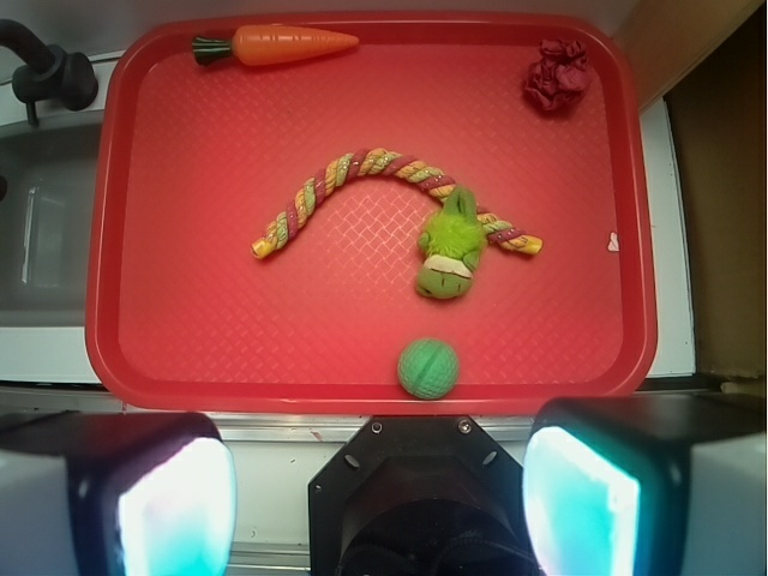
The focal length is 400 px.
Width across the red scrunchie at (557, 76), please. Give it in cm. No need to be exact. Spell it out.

four centimetres

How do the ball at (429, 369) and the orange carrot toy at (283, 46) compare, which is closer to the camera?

the ball

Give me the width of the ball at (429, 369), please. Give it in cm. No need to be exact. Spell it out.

four centimetres

